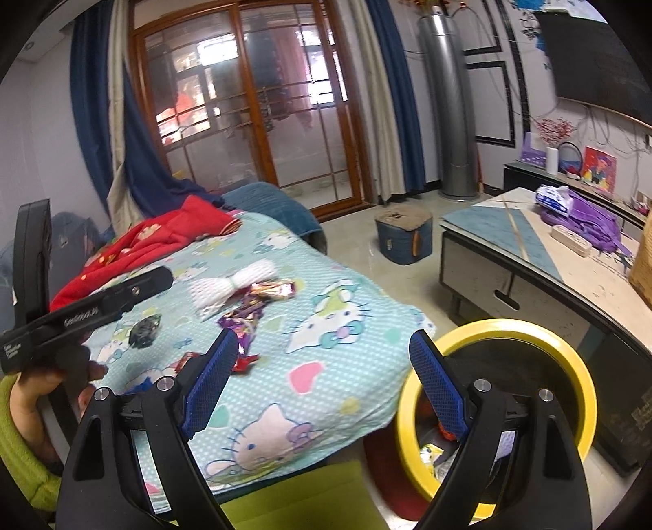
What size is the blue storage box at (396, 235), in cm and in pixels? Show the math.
True size: about 31.1 cm
Endpoints: (378, 238), (432, 230)
Size in pixels = sqrt((432 - 378)^2 + (238 - 230)^2) = 55 px
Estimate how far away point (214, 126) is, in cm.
157.7
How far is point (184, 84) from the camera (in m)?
1.314
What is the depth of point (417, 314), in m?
0.315
